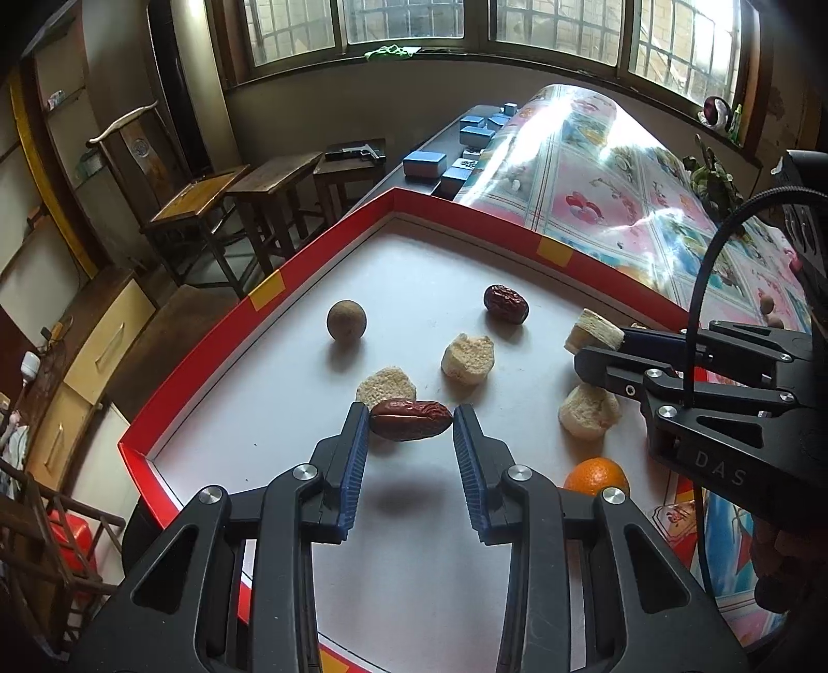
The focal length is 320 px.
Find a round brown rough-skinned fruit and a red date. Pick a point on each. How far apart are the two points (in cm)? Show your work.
Round brown rough-skinned fruit: at (346, 316), depth ≈ 16.0 cm
Red date: at (395, 419), depth ≈ 11.3 cm
Difference in the image plane ≈ 4.9 cm
Depth difference = 16.0 - 11.3 = 4.7 cm
Distance = √(difference in the image plane² + depth difference²) = √(4.9² + 4.7²) = 6.8 cm
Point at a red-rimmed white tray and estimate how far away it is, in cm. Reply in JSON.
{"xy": [412, 594], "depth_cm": 9.9}
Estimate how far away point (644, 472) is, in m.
0.125
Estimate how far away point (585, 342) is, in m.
0.147
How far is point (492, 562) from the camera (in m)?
0.106
